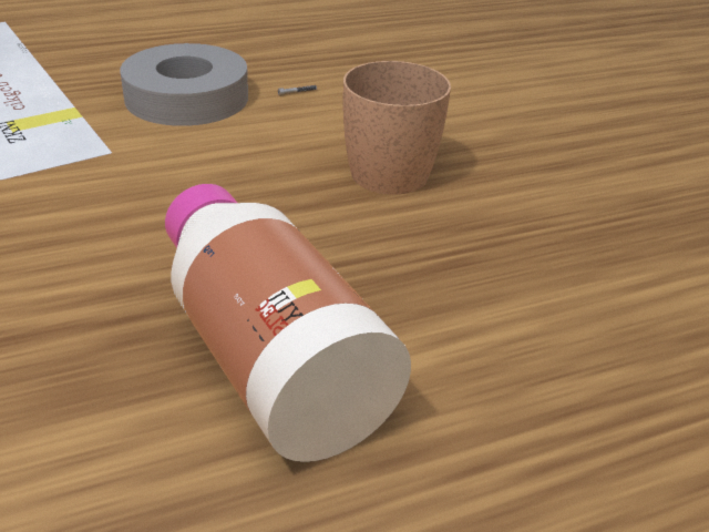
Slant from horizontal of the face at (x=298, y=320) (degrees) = 17
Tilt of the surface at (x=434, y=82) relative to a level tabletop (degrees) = 89
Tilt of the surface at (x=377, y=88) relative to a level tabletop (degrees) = 87
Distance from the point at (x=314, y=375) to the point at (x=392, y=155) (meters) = 0.166
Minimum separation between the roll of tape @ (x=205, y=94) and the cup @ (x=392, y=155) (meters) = 0.081
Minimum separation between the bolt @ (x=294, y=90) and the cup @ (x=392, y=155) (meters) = 0.081
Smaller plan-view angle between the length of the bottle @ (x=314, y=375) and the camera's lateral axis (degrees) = 59
